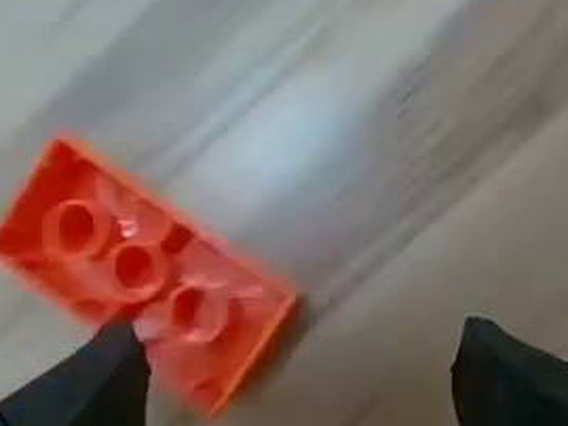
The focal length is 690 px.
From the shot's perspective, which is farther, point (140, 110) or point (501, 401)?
point (140, 110)

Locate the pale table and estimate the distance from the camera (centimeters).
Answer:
[566, 85], 15.8 centimeters

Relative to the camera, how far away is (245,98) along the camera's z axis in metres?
0.166

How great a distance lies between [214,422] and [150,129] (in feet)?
0.239

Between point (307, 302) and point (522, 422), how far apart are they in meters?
0.080

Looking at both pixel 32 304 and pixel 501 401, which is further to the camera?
pixel 32 304

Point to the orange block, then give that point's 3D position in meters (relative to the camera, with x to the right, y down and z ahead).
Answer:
(140,270), at (-0.031, 0.012, 0.144)

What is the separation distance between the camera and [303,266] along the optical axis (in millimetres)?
161

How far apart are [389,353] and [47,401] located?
9.9 centimetres

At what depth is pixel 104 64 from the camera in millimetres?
170

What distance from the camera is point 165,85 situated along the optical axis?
16.8cm

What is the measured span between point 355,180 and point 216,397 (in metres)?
0.059

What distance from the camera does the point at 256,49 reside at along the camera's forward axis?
166 millimetres

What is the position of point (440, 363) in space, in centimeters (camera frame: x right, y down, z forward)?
(3.5, 3.4, 15.7)

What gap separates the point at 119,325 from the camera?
10.1cm

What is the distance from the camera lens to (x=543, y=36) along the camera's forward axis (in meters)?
0.160

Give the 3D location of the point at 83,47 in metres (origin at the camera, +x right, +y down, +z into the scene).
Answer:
(-0.051, -0.042, 0.171)

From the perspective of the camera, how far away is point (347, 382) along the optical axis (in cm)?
15.8

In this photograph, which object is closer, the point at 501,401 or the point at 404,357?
the point at 501,401
